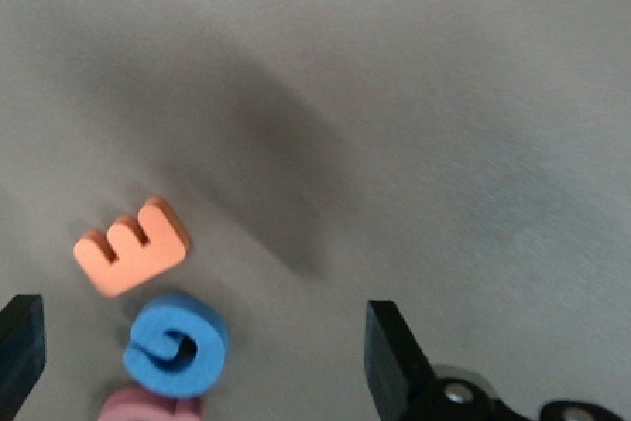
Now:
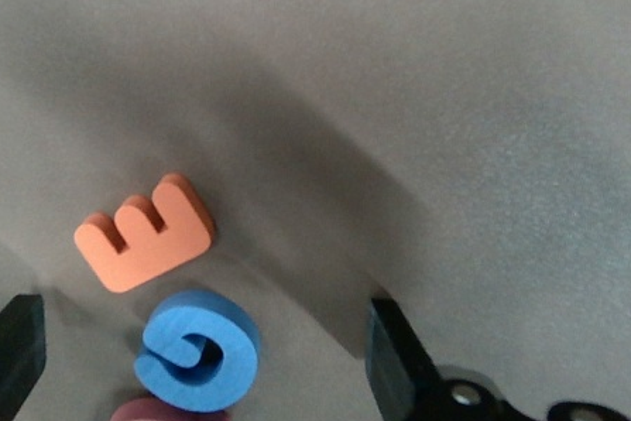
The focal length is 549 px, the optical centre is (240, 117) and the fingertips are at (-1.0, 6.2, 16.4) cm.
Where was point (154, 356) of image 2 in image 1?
[139, 350]
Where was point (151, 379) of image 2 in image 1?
[137, 369]
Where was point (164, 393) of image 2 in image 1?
[148, 381]
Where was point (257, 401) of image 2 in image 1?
[226, 388]
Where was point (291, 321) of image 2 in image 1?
[255, 317]
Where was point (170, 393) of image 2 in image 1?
[152, 381]
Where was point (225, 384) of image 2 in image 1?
[198, 374]
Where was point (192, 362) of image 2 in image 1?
[171, 354]
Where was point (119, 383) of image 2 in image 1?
[109, 373]
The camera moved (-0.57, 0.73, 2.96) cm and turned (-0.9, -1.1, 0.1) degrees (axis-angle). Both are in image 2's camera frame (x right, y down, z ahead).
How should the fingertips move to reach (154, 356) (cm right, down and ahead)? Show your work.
Match in image 1: (139, 350)
Lens distortion: small
With the camera's turn undone = (139, 350) rotated by (0.9, 1.1, -0.1) degrees = (151, 339)
Shift in y = 339 − 356 = -17 px
Pixels from centre = 339 − 117 = 222 px
Depth = (focal length × move down − pixels from centre × move ahead) / shift = (549 × 0.73 − 222 × 2.96) / (-17) = (400.77 − 657.12) / (-17) = -256.35 / (-17) = 15.1 cm
Right of the camera = (x − centre x) × depth / focal length = (154 − 240) × 15.1 / 549 = -2.4 cm
Down from the camera = (y − centre y) × depth / focal length = (356 − 117) × 15.1 / 549 = 6.6 cm
From the fingertips = (right, down, depth) − fingertips = (-2.4, 6.6, 15.1) − (-1.0, 6.2, 16.4) = (-1.4, 0.4, -1.3) cm
Between the fingers? yes
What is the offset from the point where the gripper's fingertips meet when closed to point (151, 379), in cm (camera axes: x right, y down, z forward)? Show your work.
Match in image 1: (137, 369)
Lens distortion: small
With the camera's turn undone = (137, 369) rotated by (0.9, 1.1, -0.1) degrees = (149, 358)
Shift in y = 358 − 379 = -21 px
Pixels from centre = 358 − 117 = 241 px
Depth = (focal length × move down − pixels from centre × move ahead) / shift = (549 × 0.73 − 241 × 2.96) / (-21) = (400.77 − 713.36) / (-21) = -312.59 / (-21) = 14.9 cm
Right of the camera = (x − centre x) × depth / focal length = (151 − 240) × 14.9 / 549 = -2.4 cm
Down from the camera = (y − centre y) × depth / focal length = (379 − 117) × 14.9 / 549 = 7.1 cm
From the fingertips = (right, down, depth) − fingertips = (-2.4, 7.1, 14.9) − (-1.0, 6.2, 16.4) = (-1.4, 0.9, -1.5) cm
Between the fingers? yes
